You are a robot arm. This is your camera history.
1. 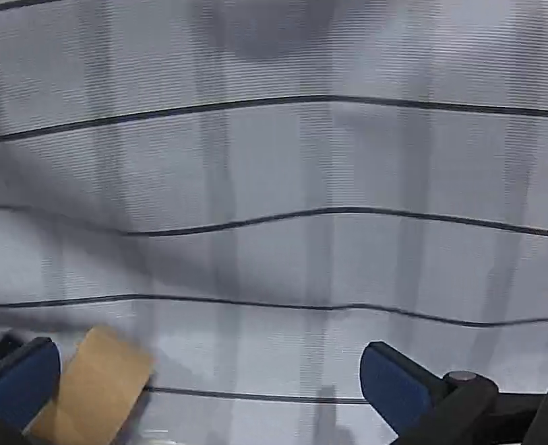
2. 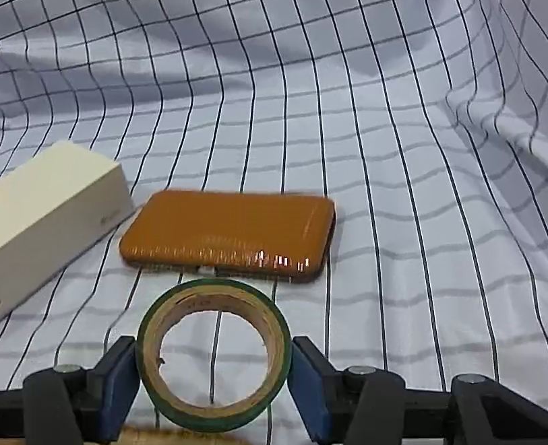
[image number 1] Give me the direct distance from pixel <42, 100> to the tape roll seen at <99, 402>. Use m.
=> 0.085
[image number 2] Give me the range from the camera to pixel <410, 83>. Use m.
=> 0.498
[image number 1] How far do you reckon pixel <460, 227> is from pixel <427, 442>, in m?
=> 0.092
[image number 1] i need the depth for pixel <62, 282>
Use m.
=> 0.164
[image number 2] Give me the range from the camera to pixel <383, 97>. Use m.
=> 0.501
